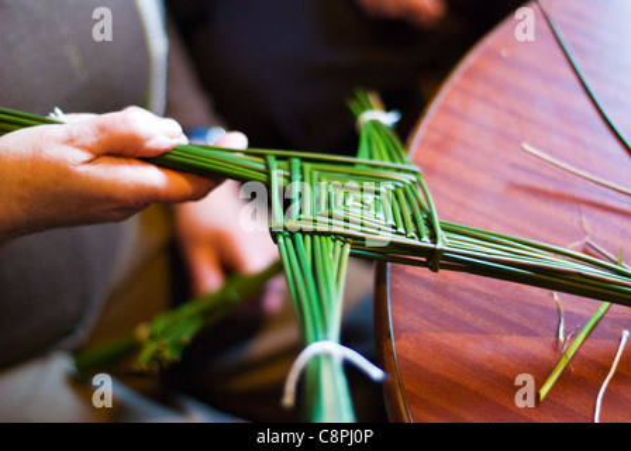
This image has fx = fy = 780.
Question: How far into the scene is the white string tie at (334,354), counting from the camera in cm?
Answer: 44.9 centimetres

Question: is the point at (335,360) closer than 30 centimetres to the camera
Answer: no

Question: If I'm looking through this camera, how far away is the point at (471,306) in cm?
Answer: 53.2 centimetres

